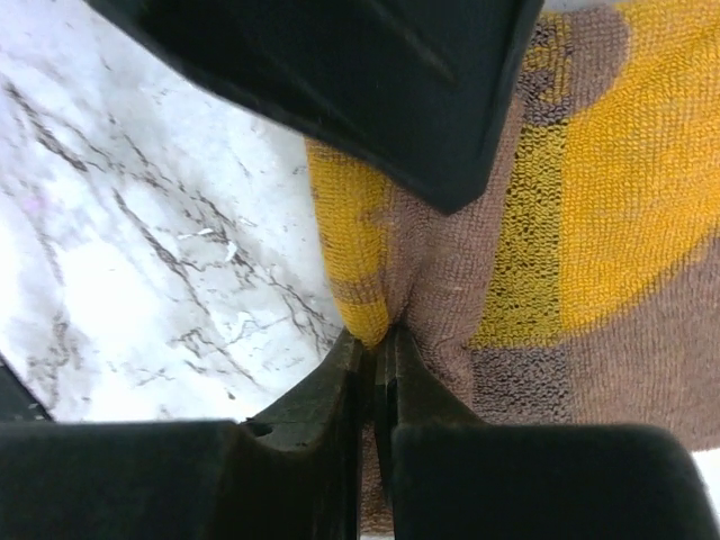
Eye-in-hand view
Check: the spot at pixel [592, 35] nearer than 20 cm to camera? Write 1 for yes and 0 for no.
1

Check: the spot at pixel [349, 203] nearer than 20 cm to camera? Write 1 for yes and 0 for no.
1

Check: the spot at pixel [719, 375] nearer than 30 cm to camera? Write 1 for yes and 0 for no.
1

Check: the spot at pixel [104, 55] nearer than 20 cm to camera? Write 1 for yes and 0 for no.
1

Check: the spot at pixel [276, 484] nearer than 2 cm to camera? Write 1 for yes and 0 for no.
0

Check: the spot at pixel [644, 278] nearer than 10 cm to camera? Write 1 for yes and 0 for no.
0

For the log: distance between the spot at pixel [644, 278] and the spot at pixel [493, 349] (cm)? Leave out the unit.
5.0

